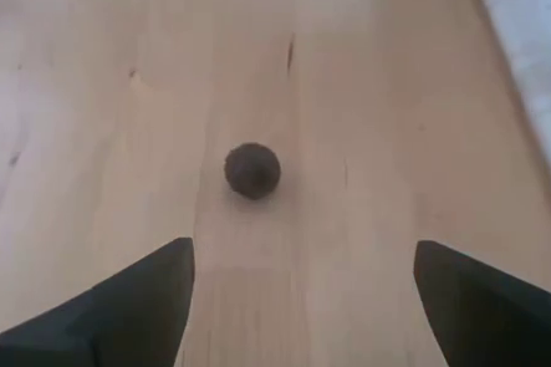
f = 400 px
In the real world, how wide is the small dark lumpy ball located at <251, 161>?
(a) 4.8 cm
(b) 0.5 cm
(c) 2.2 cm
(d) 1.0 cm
(c) 2.2 cm
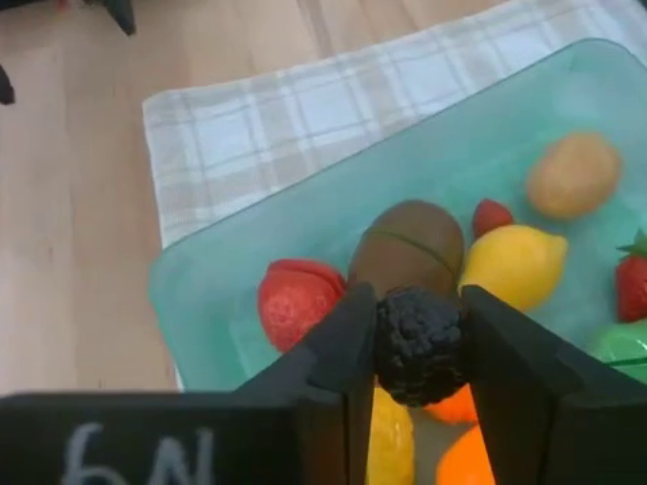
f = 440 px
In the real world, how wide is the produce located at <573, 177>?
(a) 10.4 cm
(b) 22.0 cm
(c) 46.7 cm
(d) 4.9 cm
(d) 4.9 cm
